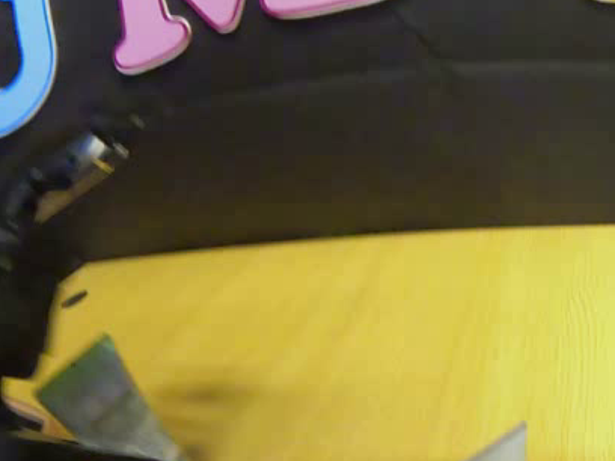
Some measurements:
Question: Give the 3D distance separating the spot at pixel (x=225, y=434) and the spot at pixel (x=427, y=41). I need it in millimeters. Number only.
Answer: 435

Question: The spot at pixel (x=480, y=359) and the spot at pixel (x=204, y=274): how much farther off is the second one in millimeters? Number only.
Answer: 304

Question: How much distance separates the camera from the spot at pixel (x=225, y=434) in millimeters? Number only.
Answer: 348

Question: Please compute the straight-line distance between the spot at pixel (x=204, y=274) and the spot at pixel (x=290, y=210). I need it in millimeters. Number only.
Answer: 150

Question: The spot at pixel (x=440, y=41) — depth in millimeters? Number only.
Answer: 429

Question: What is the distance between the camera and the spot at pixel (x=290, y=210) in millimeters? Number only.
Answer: 622

